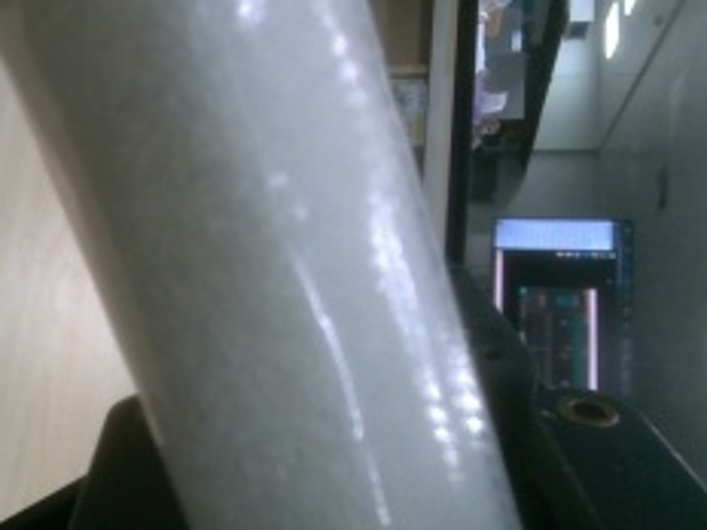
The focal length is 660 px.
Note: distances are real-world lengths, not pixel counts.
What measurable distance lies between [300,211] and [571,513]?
0.04 m

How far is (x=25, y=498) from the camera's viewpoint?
283 millimetres

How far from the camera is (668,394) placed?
3.81 m

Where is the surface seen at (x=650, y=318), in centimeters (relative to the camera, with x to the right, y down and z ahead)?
(167.7, 30.4, 401.1)

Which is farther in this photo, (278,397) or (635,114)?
(635,114)

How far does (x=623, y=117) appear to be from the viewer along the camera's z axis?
12.862 feet

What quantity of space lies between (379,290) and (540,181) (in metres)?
4.04

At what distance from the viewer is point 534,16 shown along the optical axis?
11.725 feet

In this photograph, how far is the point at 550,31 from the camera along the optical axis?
3.58 meters

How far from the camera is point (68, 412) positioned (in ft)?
1.03

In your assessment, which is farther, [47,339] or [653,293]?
[653,293]

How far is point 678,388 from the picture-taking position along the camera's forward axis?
3.75 meters

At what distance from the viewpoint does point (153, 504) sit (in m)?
0.06

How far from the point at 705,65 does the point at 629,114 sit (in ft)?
1.42

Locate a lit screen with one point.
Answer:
[559, 293]

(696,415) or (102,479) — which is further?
(696,415)

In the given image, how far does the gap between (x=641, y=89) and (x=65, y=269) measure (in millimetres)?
4055

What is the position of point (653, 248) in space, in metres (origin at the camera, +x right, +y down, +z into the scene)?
(1.688, -0.097, 3.996)
